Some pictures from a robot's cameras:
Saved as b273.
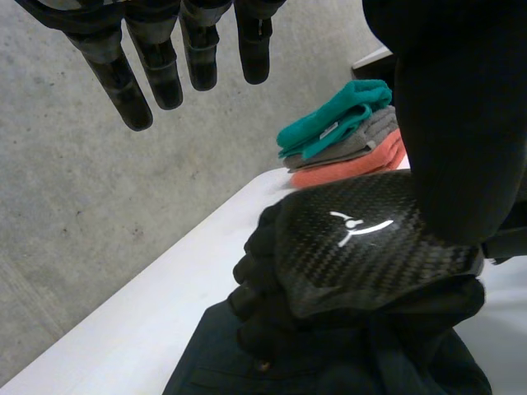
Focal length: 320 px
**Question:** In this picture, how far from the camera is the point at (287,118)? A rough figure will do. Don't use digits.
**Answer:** one thousand one hundred fifty-eight millimetres

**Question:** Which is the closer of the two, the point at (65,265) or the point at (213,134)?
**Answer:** the point at (65,265)

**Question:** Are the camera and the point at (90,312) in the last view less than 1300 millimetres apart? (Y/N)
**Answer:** Y

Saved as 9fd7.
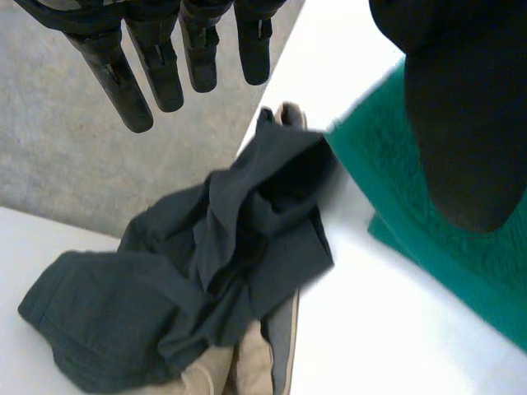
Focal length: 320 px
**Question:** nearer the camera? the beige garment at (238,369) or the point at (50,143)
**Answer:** the beige garment at (238,369)

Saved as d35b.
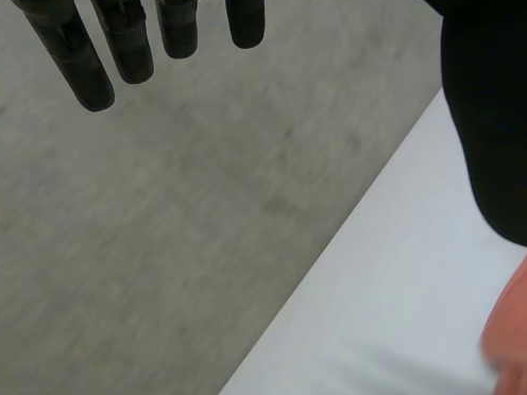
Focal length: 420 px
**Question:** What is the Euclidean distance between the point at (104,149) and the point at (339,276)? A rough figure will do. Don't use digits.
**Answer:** three hundred seventy-six millimetres

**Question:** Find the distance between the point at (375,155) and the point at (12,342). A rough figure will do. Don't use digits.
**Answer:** six hundred twenty-two millimetres

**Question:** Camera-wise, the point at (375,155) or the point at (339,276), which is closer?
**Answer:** the point at (339,276)

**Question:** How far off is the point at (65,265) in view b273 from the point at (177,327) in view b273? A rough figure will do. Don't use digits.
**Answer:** two hundred eighty-five millimetres

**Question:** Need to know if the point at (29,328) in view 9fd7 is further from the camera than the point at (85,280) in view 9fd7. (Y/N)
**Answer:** Y

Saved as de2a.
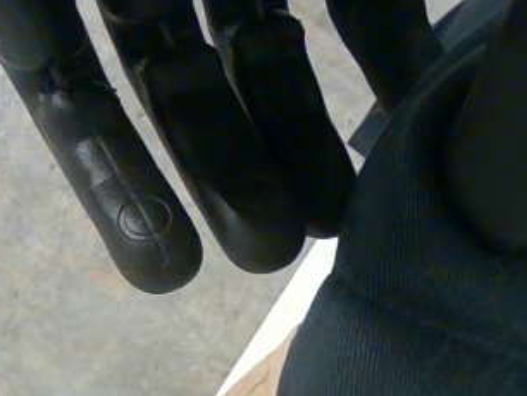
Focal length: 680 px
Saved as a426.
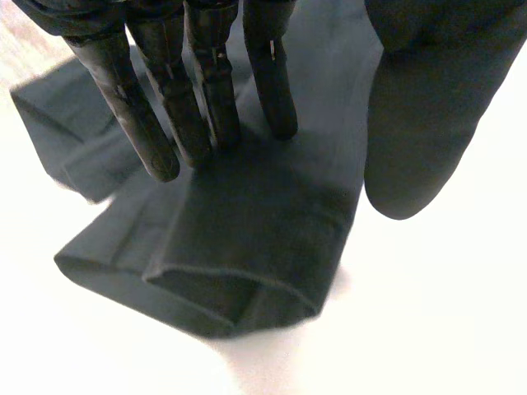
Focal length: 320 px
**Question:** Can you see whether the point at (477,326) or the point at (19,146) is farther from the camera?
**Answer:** the point at (19,146)

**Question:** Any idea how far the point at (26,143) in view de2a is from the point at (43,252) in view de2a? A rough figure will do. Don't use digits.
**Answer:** one hundred two millimetres

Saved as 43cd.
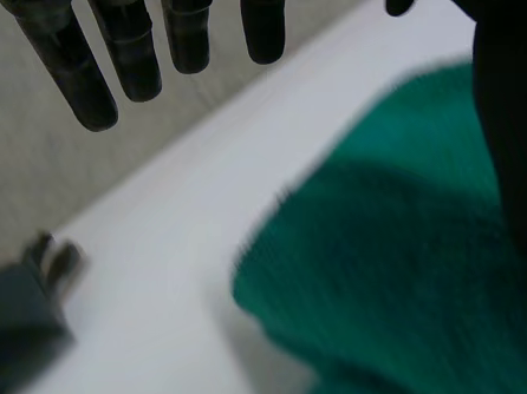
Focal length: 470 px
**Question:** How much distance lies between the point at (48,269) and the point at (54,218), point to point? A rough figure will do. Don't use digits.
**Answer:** two hundred sixty-four millimetres

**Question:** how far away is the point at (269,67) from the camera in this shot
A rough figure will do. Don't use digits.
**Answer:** seven hundred millimetres

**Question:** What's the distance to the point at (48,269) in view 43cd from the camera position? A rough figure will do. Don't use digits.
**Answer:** four hundred eleven millimetres

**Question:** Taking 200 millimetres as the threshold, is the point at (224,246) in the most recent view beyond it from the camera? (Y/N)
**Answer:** Y

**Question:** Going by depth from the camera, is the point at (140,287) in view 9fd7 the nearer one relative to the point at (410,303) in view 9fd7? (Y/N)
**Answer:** N

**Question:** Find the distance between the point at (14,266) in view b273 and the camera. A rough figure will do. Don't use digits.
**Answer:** five hundred thirteen millimetres

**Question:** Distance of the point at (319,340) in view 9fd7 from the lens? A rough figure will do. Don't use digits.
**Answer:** two hundred thirty-five millimetres

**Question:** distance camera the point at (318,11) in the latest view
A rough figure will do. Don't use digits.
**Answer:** seven hundred six millimetres

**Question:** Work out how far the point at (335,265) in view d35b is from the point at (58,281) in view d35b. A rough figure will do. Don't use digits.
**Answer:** three hundred eighty-three millimetres

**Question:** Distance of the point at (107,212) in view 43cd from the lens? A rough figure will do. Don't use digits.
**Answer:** five hundred sixty-nine millimetres

